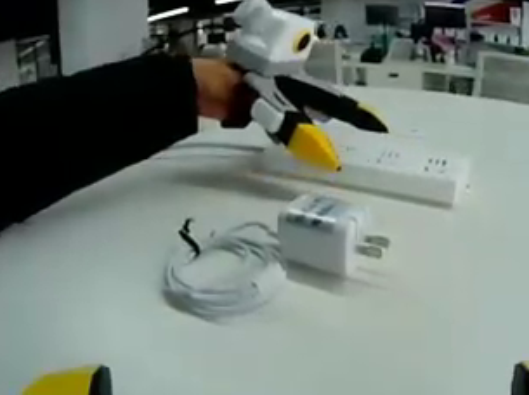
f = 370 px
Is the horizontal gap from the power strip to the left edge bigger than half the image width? yes
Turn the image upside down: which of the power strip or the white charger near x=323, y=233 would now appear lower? the power strip
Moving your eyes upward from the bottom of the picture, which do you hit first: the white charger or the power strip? the white charger
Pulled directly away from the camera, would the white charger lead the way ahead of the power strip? no
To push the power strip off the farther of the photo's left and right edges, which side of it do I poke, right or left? right
